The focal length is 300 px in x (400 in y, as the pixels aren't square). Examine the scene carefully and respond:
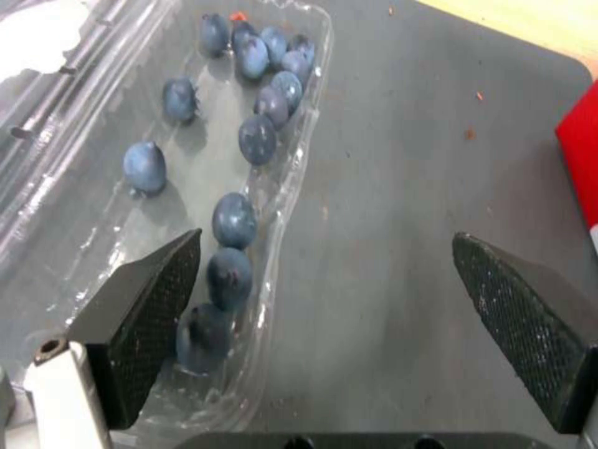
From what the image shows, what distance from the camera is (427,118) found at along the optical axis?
0.673 feet

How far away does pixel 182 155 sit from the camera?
16.8cm

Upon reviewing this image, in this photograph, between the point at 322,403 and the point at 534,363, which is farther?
the point at 322,403

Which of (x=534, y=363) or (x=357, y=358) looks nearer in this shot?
(x=534, y=363)

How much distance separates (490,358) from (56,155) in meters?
0.229

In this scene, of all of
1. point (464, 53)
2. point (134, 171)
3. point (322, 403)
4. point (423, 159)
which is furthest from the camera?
point (464, 53)

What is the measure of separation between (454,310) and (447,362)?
2.1cm

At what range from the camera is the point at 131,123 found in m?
0.175

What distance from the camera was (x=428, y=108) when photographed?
21.0 cm

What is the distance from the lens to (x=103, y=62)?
196mm

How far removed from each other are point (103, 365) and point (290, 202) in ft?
0.350

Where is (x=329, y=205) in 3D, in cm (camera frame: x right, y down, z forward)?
(1.5, -0.9, 16.4)

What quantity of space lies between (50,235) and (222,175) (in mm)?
82

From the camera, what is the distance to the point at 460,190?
0.178 meters

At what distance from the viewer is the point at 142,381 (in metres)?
0.081

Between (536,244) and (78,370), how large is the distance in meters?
0.207

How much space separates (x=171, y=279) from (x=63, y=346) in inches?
1.31

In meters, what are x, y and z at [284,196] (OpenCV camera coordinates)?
(-0.009, -0.012, 0.164)

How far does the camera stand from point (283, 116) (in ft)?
0.567

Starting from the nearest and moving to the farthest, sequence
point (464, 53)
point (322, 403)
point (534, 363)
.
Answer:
1. point (534, 363)
2. point (322, 403)
3. point (464, 53)

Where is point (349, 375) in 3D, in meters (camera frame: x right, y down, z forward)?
(0.020, 0.046, 0.125)

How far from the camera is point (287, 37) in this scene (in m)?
0.229

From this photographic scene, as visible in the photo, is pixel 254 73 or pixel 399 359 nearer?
pixel 399 359
